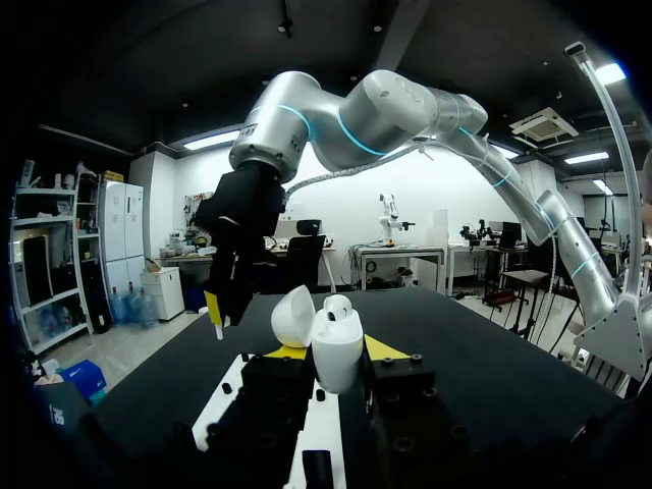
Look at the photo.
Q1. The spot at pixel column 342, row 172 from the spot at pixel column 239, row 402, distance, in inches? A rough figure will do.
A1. 11 inches or so.

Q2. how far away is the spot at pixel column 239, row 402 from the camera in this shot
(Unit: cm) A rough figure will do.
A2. Maybe 6 centimetres.

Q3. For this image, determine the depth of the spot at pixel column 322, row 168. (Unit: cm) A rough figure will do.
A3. It's 302 centimetres away.

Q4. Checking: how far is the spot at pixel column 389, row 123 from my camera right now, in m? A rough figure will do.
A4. 0.20 metres, roughly.

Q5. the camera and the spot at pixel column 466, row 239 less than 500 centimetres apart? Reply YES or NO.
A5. YES

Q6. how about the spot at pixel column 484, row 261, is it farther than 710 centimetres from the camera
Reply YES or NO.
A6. NO

